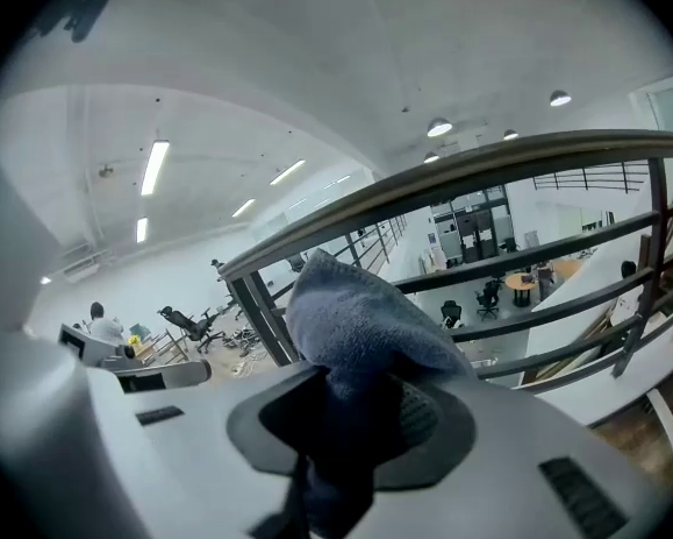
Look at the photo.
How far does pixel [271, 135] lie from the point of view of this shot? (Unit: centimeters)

It's about 402.7 cm away.

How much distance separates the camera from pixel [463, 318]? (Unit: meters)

Roughly 5.070 m.

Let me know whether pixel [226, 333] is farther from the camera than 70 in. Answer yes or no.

Yes.

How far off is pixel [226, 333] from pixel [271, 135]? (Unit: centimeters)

526.6 cm or so.

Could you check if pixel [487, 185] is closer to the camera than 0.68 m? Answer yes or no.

Yes.

